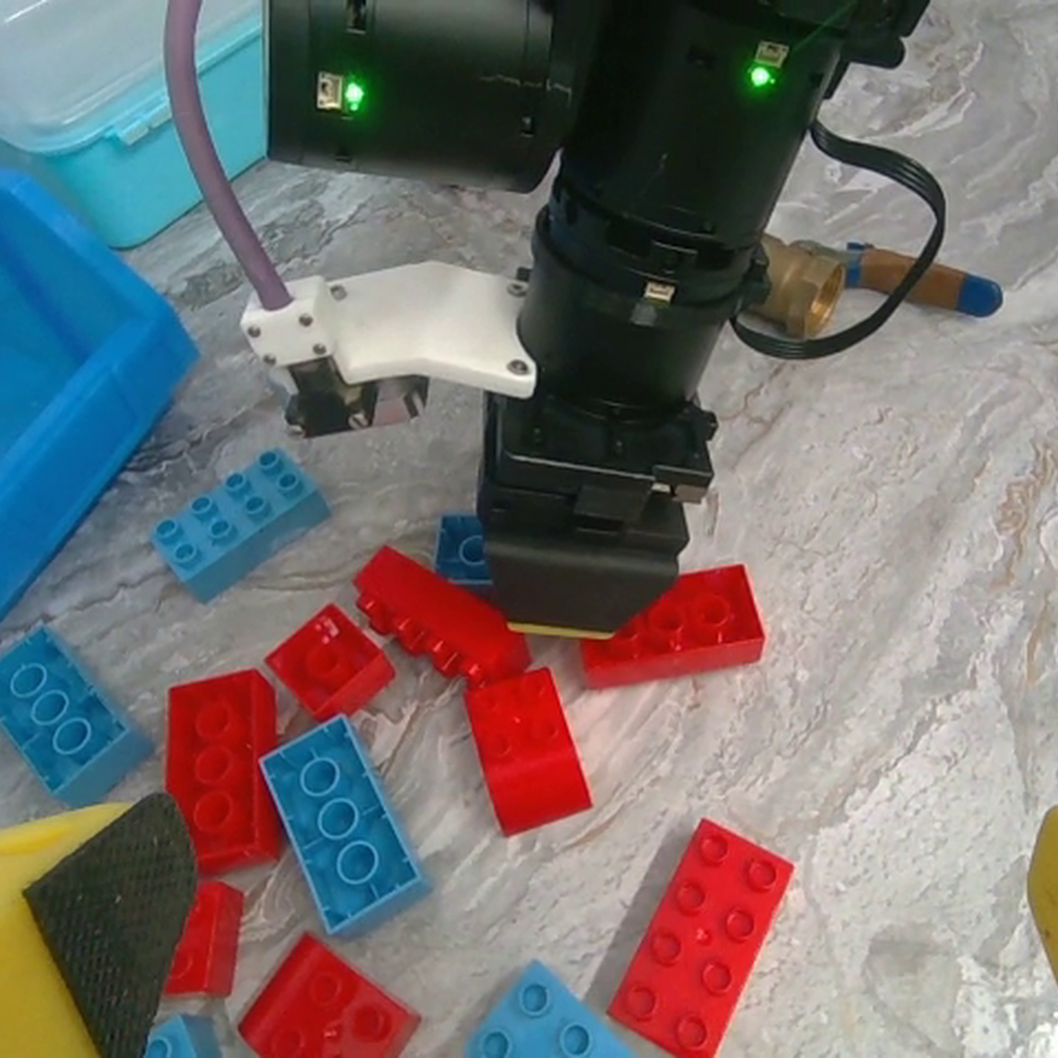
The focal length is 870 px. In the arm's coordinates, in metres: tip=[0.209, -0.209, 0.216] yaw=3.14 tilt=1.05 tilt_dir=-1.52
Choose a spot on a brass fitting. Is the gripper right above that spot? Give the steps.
Brass fitting: pixel (805, 276)
Spot straight below the gripper: (657, 1015)
Gap right in the image ≈ 0.079 m
Gap up in the image ≈ 0.289 m
Image right, in the arm's axes = (cos(yaw), sin(yaw)) = (cos(3.14), sin(3.14)) = (-1.000, 0.002)
Image up, in the arm's axes = (-sin(yaw), cos(yaw)) = (-0.002, -1.000)
Move = gap right × image right + gap up × image up = 0.079 × (-1.000, 0.002) + 0.289 × (-0.002, -1.000) = (-0.080, -0.289) m
Goal = tip + move = (0.209, -0.209) + (-0.080, -0.289) = (0.129, -0.498) m
Distance to move = √((-0.080)² + (-0.289)²) = 0.300 m
Lined up (within 0.02 m)? 0.300 ≥ 0.02, so no
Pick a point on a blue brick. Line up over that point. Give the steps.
Blue brick: pixel (80, 743)
Spot straight below the gripper: (657, 1015)
Gap right in the image ≈ -0.203 m
Gap up in the image ≈ 0.087 m
Image right, in the arm's axes = (cos(yaw), sin(yaw)) = (cos(3.14), sin(3.14)) = (-1.000, 0.002)
Image up, in the arm's axes = (-sin(yaw), cos(yaw)) = (-0.002, -1.000)
Move = gap right × image right + gap up × image up = -0.203 × (-1.000, 0.002) + 0.087 × (-0.002, -1.000) = (0.203, -0.087) m
Goal = tip + move = (0.209, -0.209) + (0.203, -0.087) = (0.412, -0.296) m
Distance to move = √(0.203² + (-0.087)²) = 0.221 m
Lined up before the move (within 0.02 m)? 0.221 ≥ 0.02, so no
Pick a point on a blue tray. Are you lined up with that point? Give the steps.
Blue tray: pixel (56, 353)
Spot straight below the gripper: (657, 1015)
Gap right in the image ≈ -0.277 m
Gap up in the image ≈ 0.280 m
Image right, in the arm's axes = (cos(yaw), sin(yaw)) = (cos(3.14), sin(3.14)) = (-1.000, 0.002)
Image up, in the arm's axes = (-sin(yaw), cos(yaw)) = (-0.002, -1.000)
Move = gap right × image right + gap up × image up = -0.277 × (-1.000, 0.002) + 0.280 × (-0.002, -1.000) = (0.276, -0.281) m
Goal = tip + move = (0.209, -0.209) + (0.276, -0.281) = (0.485, -0.490) m
Distance to move = √(0.276² + (-0.281)²) = 0.394 m
Lined up (within 0.02 m)? 0.394 ≥ 0.02, so no
